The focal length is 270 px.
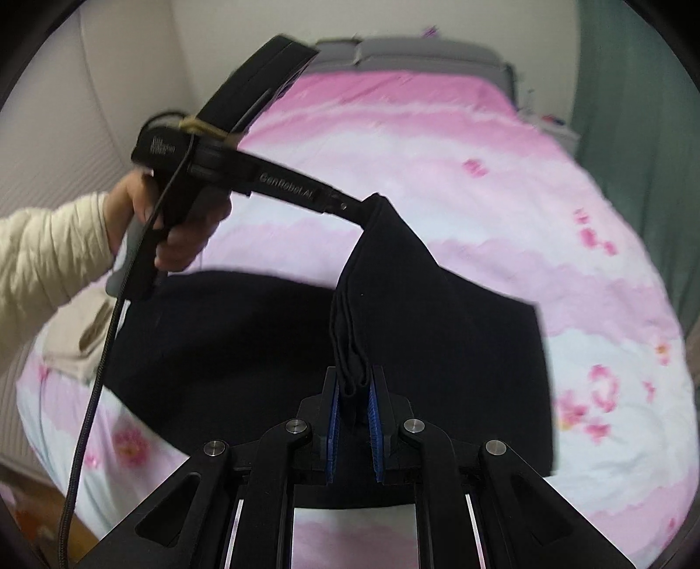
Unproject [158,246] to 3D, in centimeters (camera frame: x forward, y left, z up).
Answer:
(14.7, 13.3, 3.7)

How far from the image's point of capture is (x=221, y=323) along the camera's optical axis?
334 mm

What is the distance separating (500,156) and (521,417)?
1.914 ft

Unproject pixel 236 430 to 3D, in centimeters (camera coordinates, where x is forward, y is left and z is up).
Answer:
(25.6, 13.0, -14.5)

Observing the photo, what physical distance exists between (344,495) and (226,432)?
0.15 metres

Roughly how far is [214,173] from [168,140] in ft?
0.12

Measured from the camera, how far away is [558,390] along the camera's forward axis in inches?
9.77

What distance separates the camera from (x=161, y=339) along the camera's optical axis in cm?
32.9

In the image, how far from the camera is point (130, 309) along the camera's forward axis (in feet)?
1.16

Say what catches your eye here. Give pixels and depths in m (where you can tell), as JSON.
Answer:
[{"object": "black pants", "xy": [460, 341]}, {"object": "pink-and-white flowered quilt", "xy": [437, 152], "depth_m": 0.537}, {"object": "beige garment", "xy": [74, 345]}, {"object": "black cable", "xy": [92, 406]}]

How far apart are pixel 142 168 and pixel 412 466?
0.611 feet

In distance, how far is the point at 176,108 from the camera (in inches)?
51.41

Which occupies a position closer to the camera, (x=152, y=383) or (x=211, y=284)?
(x=152, y=383)

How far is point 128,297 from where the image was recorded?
151 millimetres

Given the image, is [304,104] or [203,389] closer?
[203,389]

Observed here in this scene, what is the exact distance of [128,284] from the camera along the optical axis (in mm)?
146

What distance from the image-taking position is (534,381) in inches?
9.95

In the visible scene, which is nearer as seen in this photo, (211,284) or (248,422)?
(248,422)
